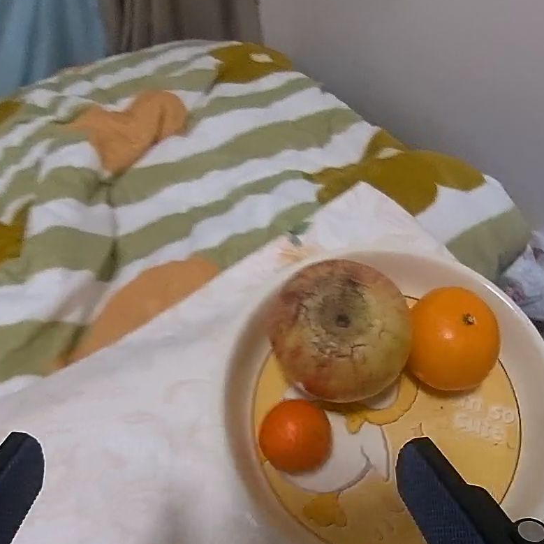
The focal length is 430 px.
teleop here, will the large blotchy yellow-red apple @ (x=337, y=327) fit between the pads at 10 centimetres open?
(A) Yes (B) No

(A)

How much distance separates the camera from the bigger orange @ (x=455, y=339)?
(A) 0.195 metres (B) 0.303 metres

(A)

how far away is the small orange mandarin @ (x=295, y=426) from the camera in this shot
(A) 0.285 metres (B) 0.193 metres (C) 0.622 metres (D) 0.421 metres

(B)

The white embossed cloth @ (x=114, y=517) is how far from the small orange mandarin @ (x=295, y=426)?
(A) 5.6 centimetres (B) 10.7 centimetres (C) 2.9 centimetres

(B)

